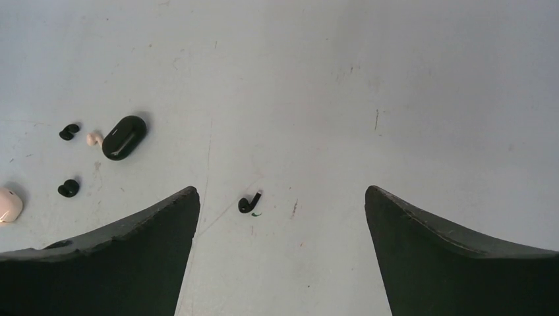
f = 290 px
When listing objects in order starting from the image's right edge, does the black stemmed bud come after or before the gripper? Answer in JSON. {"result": "after"}
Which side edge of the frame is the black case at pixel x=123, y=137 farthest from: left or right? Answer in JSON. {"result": "right"}
